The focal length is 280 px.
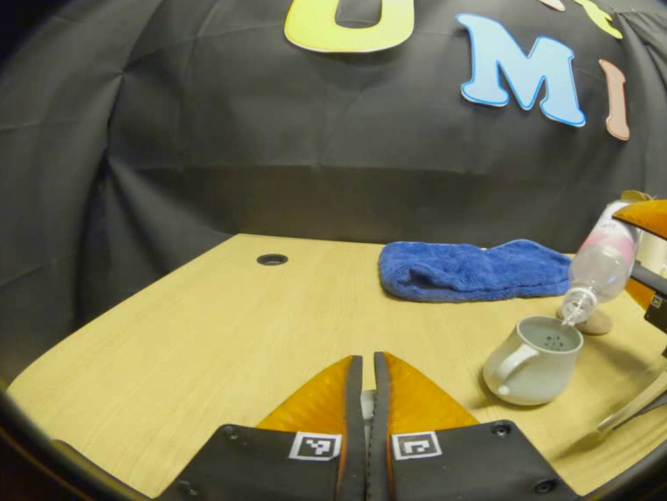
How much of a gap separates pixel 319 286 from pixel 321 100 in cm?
43.8

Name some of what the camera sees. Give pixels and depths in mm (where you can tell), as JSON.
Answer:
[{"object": "wooden table", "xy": [226, 334], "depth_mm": 285}, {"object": "towel", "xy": [475, 271], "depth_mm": 394}, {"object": "white teapot", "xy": [533, 361], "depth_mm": 155}, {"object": "pale teapot lid", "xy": [367, 395]}]

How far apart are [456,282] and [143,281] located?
31.19 inches

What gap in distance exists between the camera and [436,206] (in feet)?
1.925

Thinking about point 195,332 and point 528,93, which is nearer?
point 195,332

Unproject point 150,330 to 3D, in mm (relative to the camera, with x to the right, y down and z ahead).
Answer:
(-219, 108, 267)

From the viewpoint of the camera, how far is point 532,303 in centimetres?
34.6

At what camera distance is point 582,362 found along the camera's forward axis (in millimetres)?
194

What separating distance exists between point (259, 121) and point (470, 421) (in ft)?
2.087

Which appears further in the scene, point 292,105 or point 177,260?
point 177,260

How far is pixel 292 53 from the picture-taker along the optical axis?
469 millimetres

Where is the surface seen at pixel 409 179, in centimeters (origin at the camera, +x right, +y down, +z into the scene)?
(16.4, -17.4, 57.0)

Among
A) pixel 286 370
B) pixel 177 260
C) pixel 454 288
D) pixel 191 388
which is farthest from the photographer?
pixel 177 260

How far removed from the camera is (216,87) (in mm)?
490

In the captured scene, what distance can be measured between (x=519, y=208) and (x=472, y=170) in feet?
0.552

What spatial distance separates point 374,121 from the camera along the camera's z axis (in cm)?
53.5

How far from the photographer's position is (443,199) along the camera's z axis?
22.79 inches

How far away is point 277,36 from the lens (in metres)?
0.447
